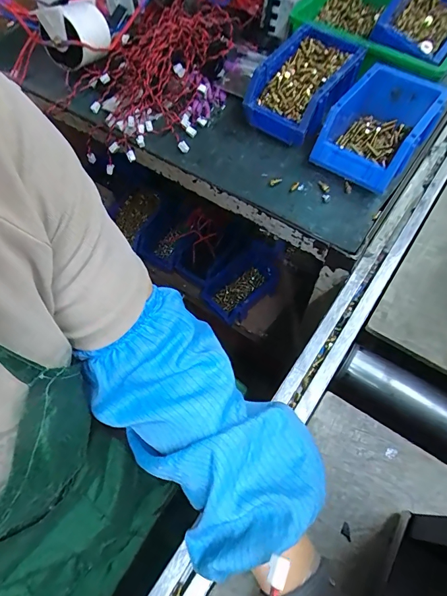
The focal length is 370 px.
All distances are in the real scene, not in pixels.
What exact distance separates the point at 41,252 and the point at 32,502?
0.167 m

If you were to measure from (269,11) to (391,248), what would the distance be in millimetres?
436

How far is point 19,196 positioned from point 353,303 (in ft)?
1.226

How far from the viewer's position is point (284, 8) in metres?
0.569

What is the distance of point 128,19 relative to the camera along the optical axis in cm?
62.7

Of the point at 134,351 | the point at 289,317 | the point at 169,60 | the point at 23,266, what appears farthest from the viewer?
the point at 289,317

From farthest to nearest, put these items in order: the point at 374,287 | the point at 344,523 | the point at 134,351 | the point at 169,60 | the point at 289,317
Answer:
1. the point at 289,317
2. the point at 169,60
3. the point at 374,287
4. the point at 344,523
5. the point at 134,351

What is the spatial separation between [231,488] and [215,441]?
1.39 inches

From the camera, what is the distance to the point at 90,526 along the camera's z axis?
0.406m

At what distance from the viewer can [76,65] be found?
580 millimetres

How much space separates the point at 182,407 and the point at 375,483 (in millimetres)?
211

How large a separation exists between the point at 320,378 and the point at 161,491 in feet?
0.909

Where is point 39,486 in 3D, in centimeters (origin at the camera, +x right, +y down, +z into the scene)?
(-11.9, 12.3, 24.2)

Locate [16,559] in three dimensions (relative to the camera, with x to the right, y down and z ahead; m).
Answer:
(-0.204, 0.258, 0.368)

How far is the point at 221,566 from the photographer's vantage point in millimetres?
252

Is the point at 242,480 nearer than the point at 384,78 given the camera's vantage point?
Yes

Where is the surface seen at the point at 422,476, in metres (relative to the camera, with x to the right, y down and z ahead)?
(0.189, 0.170, 0.355)

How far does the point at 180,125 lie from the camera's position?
550 millimetres

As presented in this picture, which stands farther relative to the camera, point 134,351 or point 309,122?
point 309,122

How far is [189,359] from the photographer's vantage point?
0.294m

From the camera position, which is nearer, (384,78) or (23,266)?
(23,266)

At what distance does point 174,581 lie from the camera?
12.86 inches

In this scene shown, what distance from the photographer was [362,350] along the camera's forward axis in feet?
1.432
